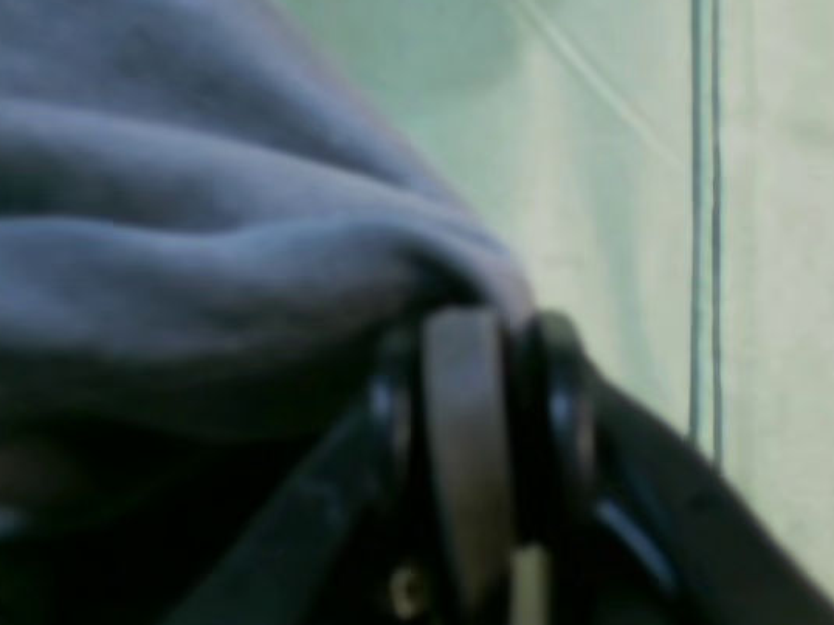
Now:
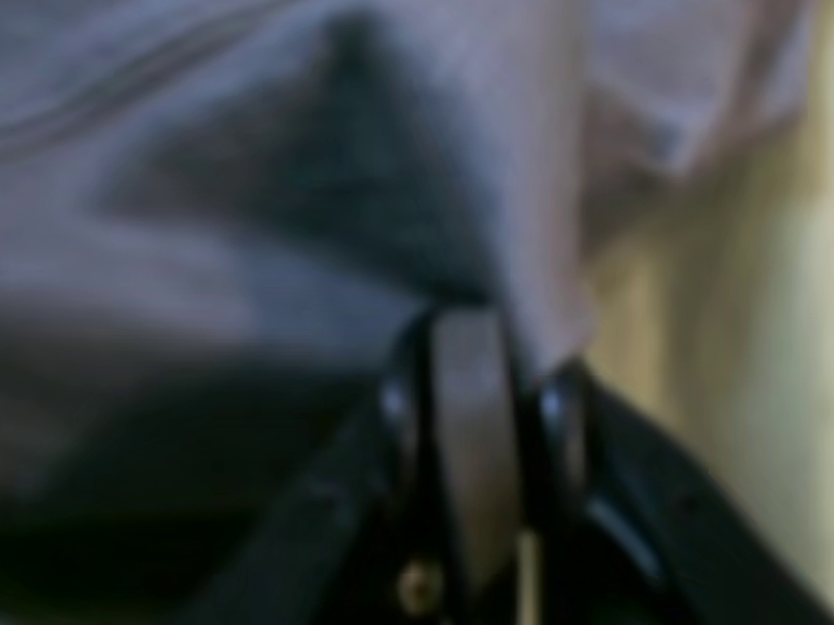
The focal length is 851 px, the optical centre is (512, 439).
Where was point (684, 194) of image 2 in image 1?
hidden
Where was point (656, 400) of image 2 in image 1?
hidden
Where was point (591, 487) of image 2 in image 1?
on the gripper
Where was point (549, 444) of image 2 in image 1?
on the gripper
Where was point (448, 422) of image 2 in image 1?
on the gripper
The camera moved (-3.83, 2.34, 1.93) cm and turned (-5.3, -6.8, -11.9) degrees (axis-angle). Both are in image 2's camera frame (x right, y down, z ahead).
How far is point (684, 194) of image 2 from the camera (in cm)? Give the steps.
Match in image 1: hidden, so can't triangulate
Depth ≈ 18.7 cm
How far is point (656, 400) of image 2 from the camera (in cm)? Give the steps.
Match in image 1: hidden, so can't triangulate
Depth ≈ 18.5 cm
